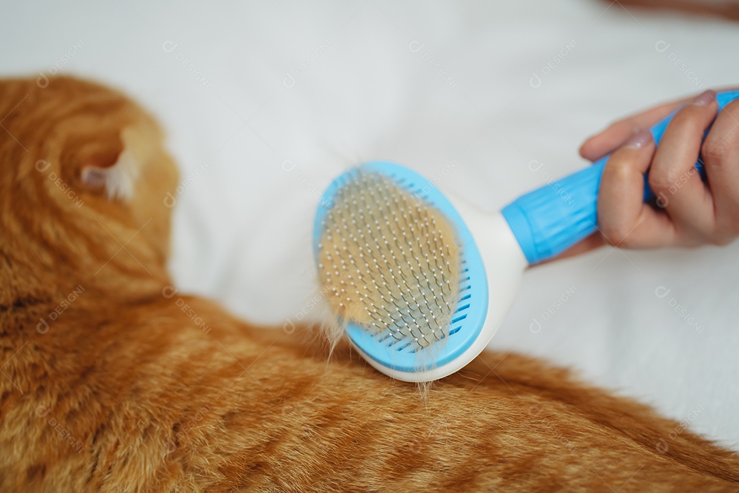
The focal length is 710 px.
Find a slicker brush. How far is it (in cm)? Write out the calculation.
Location: (397, 270)
Opposite edges: (356, 168), (439, 373)
Size in the image = sqrt((439 - 356)^2 + (373 - 168)^2) = 221 px
Real size ≈ 9.5 cm
Distance = focal length * real size / size in the image = 710 * 9.5 / 221 = 30.5 cm
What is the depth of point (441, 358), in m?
0.299
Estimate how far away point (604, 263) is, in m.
0.406
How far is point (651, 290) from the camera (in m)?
0.395
